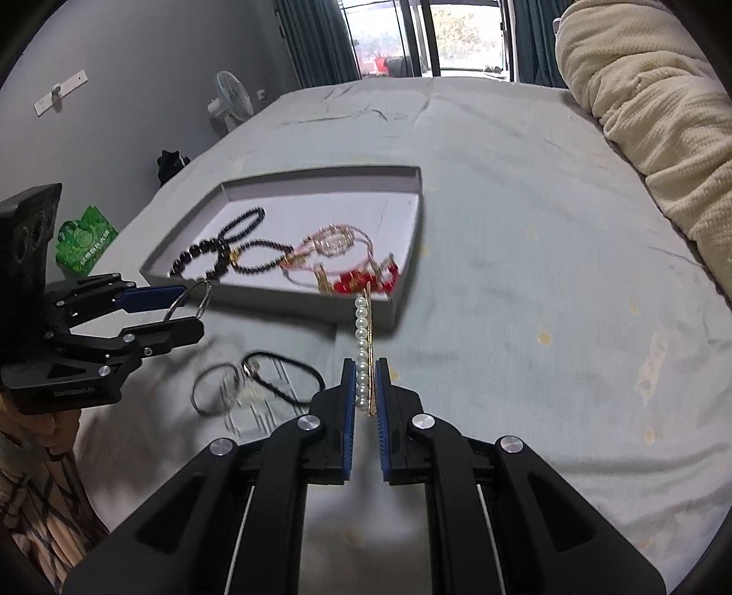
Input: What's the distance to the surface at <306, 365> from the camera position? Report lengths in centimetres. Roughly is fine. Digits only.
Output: 20
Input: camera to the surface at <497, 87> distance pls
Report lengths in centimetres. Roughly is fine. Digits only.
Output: 58
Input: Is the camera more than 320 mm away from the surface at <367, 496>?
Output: No
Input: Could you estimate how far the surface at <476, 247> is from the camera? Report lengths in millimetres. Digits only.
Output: 233
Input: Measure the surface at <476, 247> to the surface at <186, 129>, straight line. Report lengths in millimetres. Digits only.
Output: 1880
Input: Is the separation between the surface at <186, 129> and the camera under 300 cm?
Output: Yes
